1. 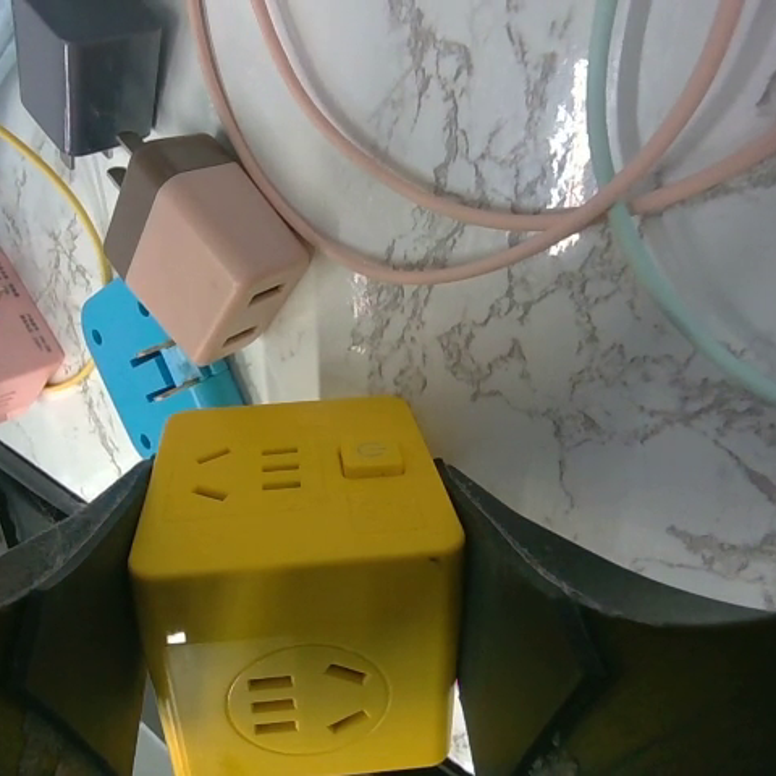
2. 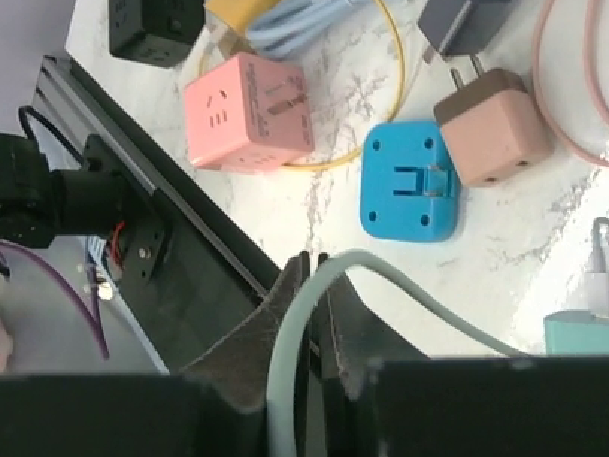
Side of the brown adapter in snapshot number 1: left.
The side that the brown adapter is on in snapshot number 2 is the right.
